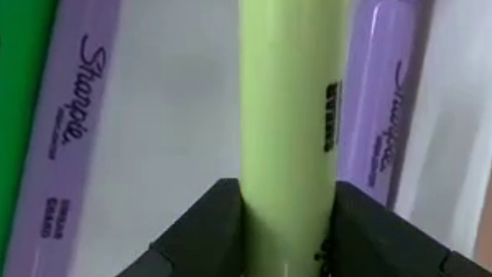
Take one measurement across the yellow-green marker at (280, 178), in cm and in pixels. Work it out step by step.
True span ≈ 1.5 cm
Endpoints: (239, 178), (334, 178)
Span in the image = 334 − 239 = 95 px
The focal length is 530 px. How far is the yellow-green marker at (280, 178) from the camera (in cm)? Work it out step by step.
Distance = focal length × true span / span in the image = 530 × 1.5 / 95 = 8.4 cm
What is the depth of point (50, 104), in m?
0.14
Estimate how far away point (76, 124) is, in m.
0.14
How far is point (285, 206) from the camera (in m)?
0.08
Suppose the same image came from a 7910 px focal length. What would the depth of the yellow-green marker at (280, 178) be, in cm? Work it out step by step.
Distance = focal length × true span / span in the image = 7910 × 1.5 / 95 = 124.9 cm
